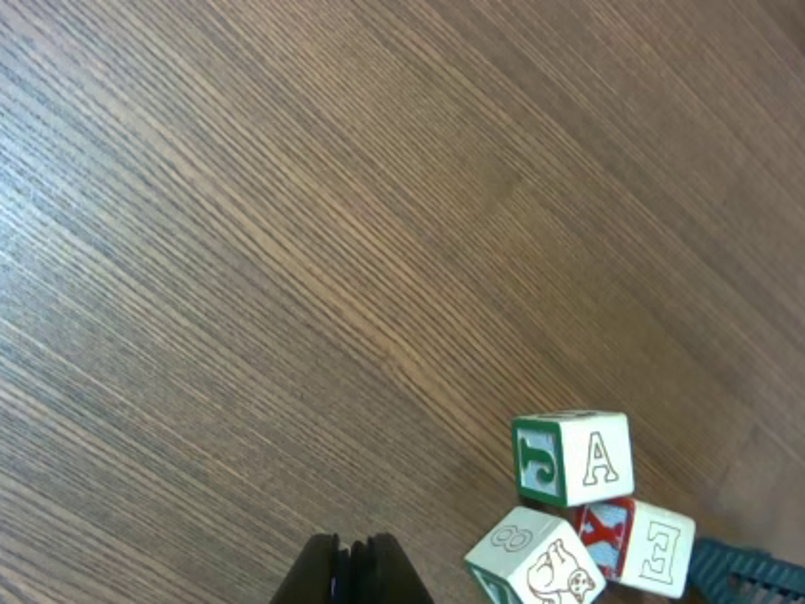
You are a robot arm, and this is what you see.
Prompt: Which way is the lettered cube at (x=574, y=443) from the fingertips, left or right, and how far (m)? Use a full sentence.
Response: Relative to the jaws, the side-to-side position of the lettered cube at (x=574, y=443) is 0.075 meters right.

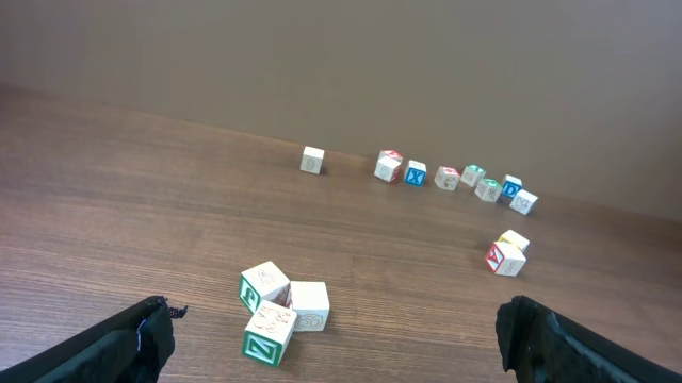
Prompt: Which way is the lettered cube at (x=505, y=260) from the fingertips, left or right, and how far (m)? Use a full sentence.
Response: Relative to the jaws, the side-to-side position of the lettered cube at (x=505, y=260) is 0.196 meters right.

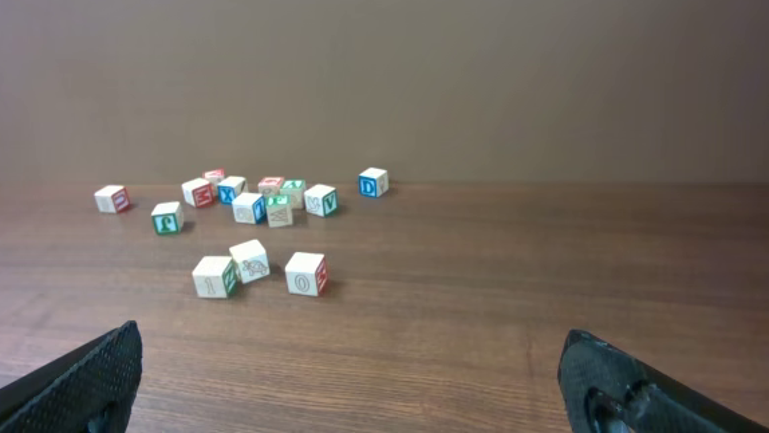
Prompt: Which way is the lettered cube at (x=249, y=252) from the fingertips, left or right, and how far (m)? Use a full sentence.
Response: Relative to the jaws, the side-to-side position of the lettered cube at (x=249, y=252) is 0.104 meters left.

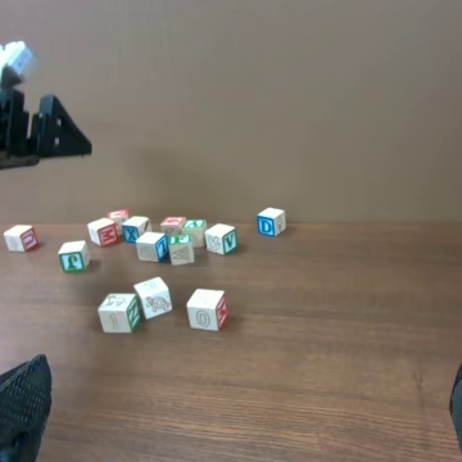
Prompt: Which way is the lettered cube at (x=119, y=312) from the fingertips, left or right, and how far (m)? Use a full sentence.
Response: Relative to the jaws, the side-to-side position of the lettered cube at (x=119, y=312) is 0.132 meters left.

